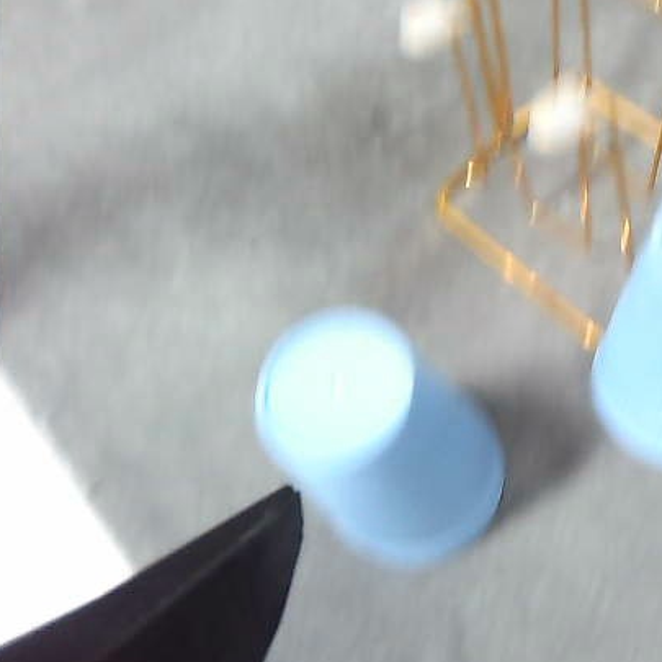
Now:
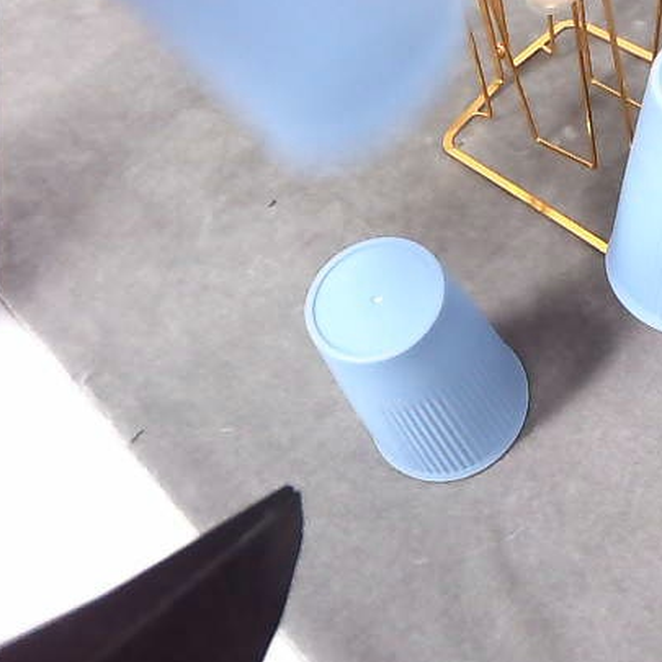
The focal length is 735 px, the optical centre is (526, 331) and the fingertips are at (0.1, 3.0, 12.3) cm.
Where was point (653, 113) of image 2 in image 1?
[651, 266]
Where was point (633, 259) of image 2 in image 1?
[620, 385]
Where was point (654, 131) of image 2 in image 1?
[651, 281]
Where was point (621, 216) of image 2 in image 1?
[612, 336]
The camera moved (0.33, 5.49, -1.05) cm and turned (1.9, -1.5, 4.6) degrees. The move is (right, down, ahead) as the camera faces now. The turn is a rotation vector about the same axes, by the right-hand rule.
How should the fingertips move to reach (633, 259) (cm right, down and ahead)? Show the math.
Same point in image 1: (620, 385)
Lens distortion: small
Corrected for the turn = (620, 385) rotated by (-1.9, 1.5, -4.6) degrees = (645, 401)
Shift in y = 401 − 259 = 142 px
Pixels from centre = 401 − 331 = 70 px
Depth = (focal length × move down − pixels from centre × move ahead) ÷ shift = (735 × 5.49 − 70 × (-1.05)) ÷ 142 = (4035.15 − (-73.5)) ÷ 142 = 4108.65 ÷ 142 = 28.9 cm
Right of the camera = (x − centre x) × depth ÷ focal length = (633 − 526) × 28.9 ÷ 735 = 4.2 cm
Down from the camera = (y − centre y) × depth ÷ focal length = (259 − 331) × 28.9 ÷ 735 = -2.8 cm
From the fingertips = (right, down, depth) − fingertips = (4.2, -2.8, 28.9) − (0.1, 3.0, 12.3) = (4.1, -5.8, 16.6) cm
If I closed now, would that point be between the fingertips? no
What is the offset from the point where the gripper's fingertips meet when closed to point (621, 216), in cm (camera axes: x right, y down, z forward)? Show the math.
Same point in image 1: (612, 336)
Lens distortion: small
Corrected for the turn = (612, 336) rotated by (-1.9, 1.5, -4.6) degrees = (633, 353)
Shift in y = 353 − 216 = 137 px
Pixels from centre = 353 − 331 = 22 px
Depth = (focal length × move down − pixels from centre × move ahead) ÷ shift = (735 × 5.49 − 22 × (-1.05)) ÷ 137 = (4035.15 − (-23.1)) ÷ 137 = 4058.25 ÷ 137 = 29.6 cm
Right of the camera = (x − centre x) × depth ÷ focal length = (621 − 526) × 29.6 ÷ 735 = 3.8 cm
Down from the camera = (y − centre y) × depth ÷ focal length = (216 − 331) × 29.6 ÷ 735 = -4.6 cm
From the fingertips = (right, down, depth) − fingertips = (3.8, -4.6, 29.6) − (0.1, 3.0, 12.3) = (3.7, -7.6, 17.3) cm
If I closed now, would that point be between the fingertips? no
